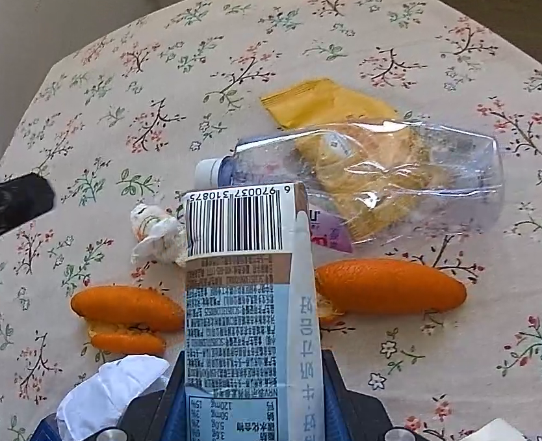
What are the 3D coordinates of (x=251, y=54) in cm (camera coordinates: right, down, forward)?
(-1.7, -15.1, 34.2)

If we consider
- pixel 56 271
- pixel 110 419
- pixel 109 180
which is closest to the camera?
pixel 110 419

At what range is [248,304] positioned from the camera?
3.87 inches

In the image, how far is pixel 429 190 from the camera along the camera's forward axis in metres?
0.212

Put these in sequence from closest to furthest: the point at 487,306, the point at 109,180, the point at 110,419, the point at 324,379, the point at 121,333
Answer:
the point at 324,379 → the point at 110,419 → the point at 487,306 → the point at 121,333 → the point at 109,180

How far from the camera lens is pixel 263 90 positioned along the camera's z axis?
1.033 ft

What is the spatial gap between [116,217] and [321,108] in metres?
0.175

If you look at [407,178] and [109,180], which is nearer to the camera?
[407,178]

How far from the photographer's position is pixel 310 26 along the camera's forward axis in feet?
1.128

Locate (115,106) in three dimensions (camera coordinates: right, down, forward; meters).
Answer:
(-0.150, -0.114, 0.362)

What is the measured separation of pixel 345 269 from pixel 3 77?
0.662m

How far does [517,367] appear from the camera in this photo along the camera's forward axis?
0.174m

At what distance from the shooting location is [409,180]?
0.706 ft

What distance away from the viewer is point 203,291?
0.102 meters

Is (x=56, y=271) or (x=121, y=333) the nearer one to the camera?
(x=121, y=333)

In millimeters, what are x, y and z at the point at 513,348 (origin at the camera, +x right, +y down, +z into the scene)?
(132, 65, 180)

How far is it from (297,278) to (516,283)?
0.166 metres

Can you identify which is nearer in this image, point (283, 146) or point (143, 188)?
point (283, 146)

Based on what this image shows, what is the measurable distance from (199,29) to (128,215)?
0.217m

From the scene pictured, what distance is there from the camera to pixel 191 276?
10.4 cm

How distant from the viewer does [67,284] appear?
0.917 feet

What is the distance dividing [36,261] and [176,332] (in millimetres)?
163

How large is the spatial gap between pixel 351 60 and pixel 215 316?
0.278 metres
